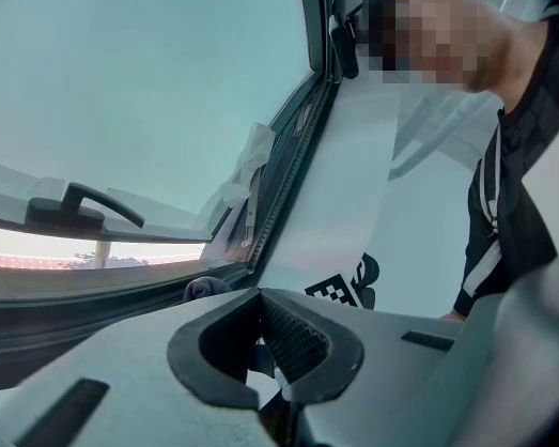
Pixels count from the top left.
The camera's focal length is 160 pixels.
1. Check: the surface at column 208, row 259 nearer than 30 centimetres to camera?
no
2. Estimate how far from the lens the surface at column 300, row 166 is. Roughly is fine.
roughly 51 centimetres
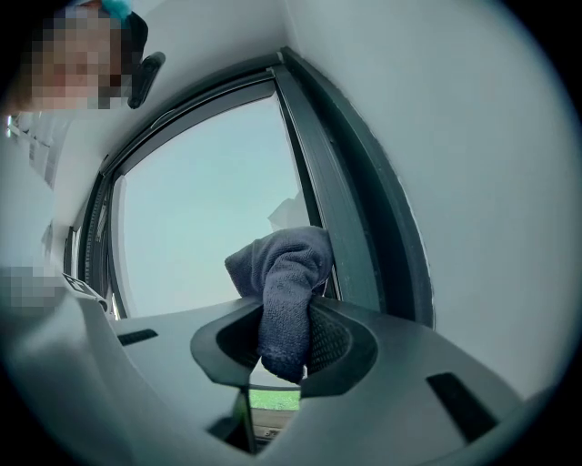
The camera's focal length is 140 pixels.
3. Check: the surface at column 202, row 183 nearer than 14 centimetres to camera?
no
4. Estimate how far from the lens the surface at column 366, row 290 is. Roughly is fine.
roughly 10 centimetres
